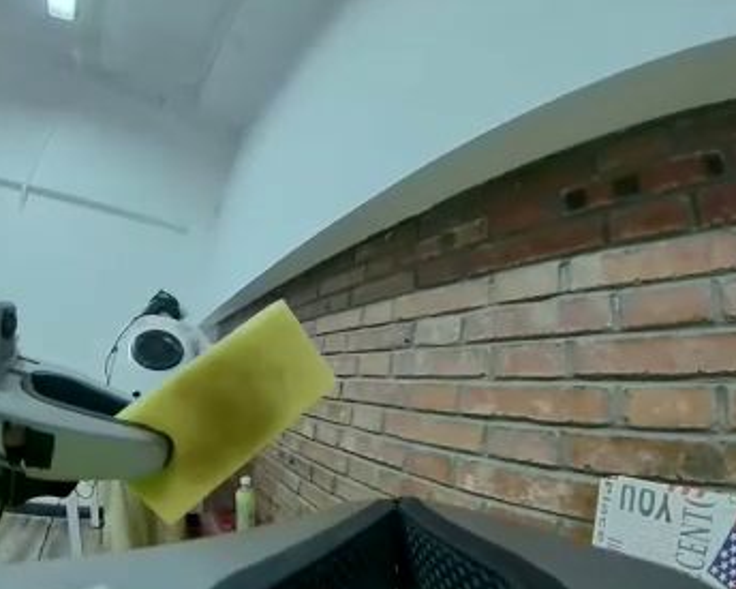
[request] is the point at (525, 545) nearer to camera compared to the cloth at pixel (227, 405)
[reply] Yes
[request] how far away is the point at (546, 579) from the camera in this shot
Roughly is fine.
[reply] 5cm
[request] Is the gap between the camera and the point at (514, 61) smaller than 30cm?
[reply] No
